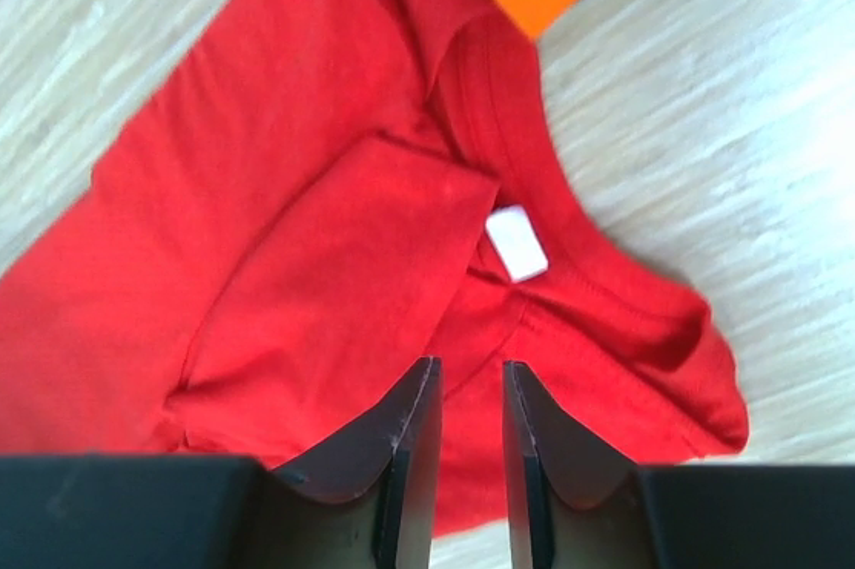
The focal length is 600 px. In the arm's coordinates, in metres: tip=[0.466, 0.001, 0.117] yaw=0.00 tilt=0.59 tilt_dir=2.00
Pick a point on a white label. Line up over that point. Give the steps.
White label: pixel (510, 226)
Where the gripper would land: (532, 275)
Offset right in the picture ~ -0.009 m
Offset up in the picture ~ 0.017 m
Picture right, in the arm's axes = (cos(yaw), sin(yaw)) = (cos(0.00), sin(0.00)) = (1.000, 0.000)
Picture up, in the arm's axes = (-sin(yaw), cos(yaw)) = (0.000, 1.000)
Move = offset right * picture right + offset up * picture up = -0.009 * (1.000, 0.000) + 0.017 * (0.000, 1.000) = (-0.009, 0.017) m
Goal = tip + move = (0.466, 0.001) + (-0.009, 0.017) = (0.457, 0.018) m
Distance to move = sqrt((-0.009)**2 + 0.017**2) = 0.019 m
Lined up before moving (within 0.02 m)? 0.019 < 0.02, so yes
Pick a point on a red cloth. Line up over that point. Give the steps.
Red cloth: pixel (273, 241)
Where the gripper would land: (532, 275)
Offset right in the picture ~ -0.113 m
Offset up in the picture ~ 0.003 m
Picture right, in the arm's axes = (cos(yaw), sin(yaw)) = (cos(0.00), sin(0.00)) = (1.000, 0.000)
Picture up, in the arm's axes = (-sin(yaw), cos(yaw)) = (0.000, 1.000)
Move = offset right * picture right + offset up * picture up = -0.113 * (1.000, 0.000) + 0.003 * (0.000, 1.000) = (-0.113, 0.003) m
Goal = tip + move = (0.466, 0.001) + (-0.113, 0.003) = (0.353, 0.004) m
Distance to move = sqrt((-0.113)**2 + 0.003**2) = 0.113 m
Lined up before moving (within 0.02 m)? 0.113 >= 0.02, so no
